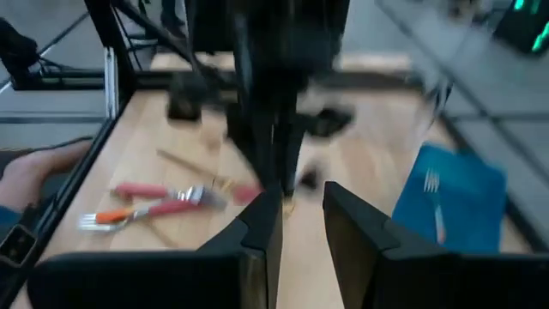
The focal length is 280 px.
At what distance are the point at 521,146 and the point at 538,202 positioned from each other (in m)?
0.469

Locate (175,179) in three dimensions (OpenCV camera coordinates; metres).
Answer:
(-0.174, 0.047, 0.494)

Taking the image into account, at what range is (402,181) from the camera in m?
0.497

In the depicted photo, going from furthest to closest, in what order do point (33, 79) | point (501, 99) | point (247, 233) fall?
point (501, 99)
point (33, 79)
point (247, 233)

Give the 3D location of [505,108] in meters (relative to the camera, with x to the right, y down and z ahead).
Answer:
(1.741, -0.333, 2.060)

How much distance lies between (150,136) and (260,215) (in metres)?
0.559

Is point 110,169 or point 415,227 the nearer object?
point 415,227

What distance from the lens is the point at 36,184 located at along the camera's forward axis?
1.680 ft

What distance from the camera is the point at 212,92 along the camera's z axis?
22.6cm

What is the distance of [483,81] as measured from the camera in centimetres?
232.8

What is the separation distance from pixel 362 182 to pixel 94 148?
0.514 m

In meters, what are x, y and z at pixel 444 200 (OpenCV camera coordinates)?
(0.290, 0.080, 0.467)

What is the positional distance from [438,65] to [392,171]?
8.319 ft

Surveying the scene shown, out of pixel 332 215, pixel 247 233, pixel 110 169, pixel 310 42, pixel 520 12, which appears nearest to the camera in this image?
pixel 247 233

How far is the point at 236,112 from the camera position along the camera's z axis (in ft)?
0.788

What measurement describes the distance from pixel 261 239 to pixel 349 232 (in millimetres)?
27

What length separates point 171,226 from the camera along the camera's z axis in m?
0.428

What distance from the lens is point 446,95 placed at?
660 mm

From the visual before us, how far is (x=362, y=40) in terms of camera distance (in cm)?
288.1

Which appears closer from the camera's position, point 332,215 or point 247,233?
point 247,233

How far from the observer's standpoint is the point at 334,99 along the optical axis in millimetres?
673

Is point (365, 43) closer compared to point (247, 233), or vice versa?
point (247, 233)

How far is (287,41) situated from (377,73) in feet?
1.944
